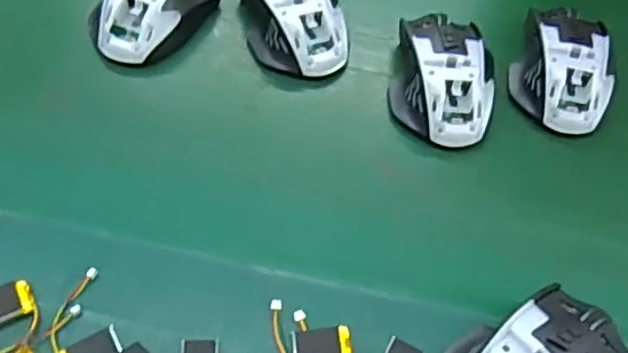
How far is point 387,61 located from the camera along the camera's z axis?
0.518 m

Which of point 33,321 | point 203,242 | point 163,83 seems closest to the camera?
point 33,321

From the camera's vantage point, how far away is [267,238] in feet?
1.507

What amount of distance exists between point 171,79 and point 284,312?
0.203 m

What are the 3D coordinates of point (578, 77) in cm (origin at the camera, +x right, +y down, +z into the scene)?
(19.1, -7.2, 49.1)

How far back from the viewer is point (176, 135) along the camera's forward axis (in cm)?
47.3

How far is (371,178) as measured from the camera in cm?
47.8

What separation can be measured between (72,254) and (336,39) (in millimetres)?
241

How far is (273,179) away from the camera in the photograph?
0.471 m

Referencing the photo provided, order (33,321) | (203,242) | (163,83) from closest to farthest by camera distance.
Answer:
(33,321)
(203,242)
(163,83)

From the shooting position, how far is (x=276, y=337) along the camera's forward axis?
1.252ft

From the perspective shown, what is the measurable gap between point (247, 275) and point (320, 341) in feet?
0.205

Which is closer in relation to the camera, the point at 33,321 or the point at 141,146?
the point at 33,321

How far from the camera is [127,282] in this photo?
0.402m

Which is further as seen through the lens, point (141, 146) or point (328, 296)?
point (141, 146)

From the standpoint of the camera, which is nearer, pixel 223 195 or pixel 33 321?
pixel 33 321

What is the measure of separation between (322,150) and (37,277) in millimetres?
204

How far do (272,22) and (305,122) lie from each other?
78 mm

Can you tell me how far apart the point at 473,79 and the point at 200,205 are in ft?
0.682

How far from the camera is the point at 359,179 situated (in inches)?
18.79

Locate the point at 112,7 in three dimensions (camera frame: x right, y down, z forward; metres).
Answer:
(-0.147, -0.123, 0.494)

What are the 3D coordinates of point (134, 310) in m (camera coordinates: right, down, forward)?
(-0.103, 0.077, 0.389)

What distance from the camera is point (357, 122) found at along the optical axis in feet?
1.611
